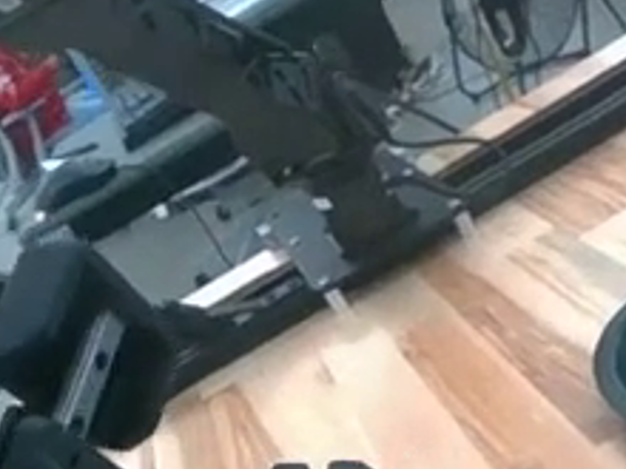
**Question:** How far away from the viewer does pixel (152, 189) sit? Use a full sentence.
**Answer:** Pixel (152, 189) lies at roughly 117.2cm from the camera.

**Question:** What's the depth of pixel (598, 322) in this frame? Use a full sentence.
**Answer:** Pixel (598, 322) sits 50.9cm from the camera.

**Question:** Is pixel (604, 24) more remote from the camera than pixel (470, 129)? True or false?
**Answer:** True

**Question:** how far is it pixel (408, 220) to pixel (149, 208)
Use a full sentence.
**Answer:** As the crow flies, pixel (408, 220) to pixel (149, 208) is 56.8cm.

**Question:** Estimate the camera's range to pixel (408, 220). Use a full sentence.
**Answer:** The range from the camera to pixel (408, 220) is 69.0cm.

**Question:** Looking at this photo, what's the depth of pixel (542, 353)? Use a full sentence.
**Answer:** Seen from the camera, pixel (542, 353) lies at a depth of 50.7cm.

**Question:** i need the depth for pixel (149, 208)
Use a full sentence.
**Answer:** In camera coordinates, pixel (149, 208) has a depth of 118.3cm.

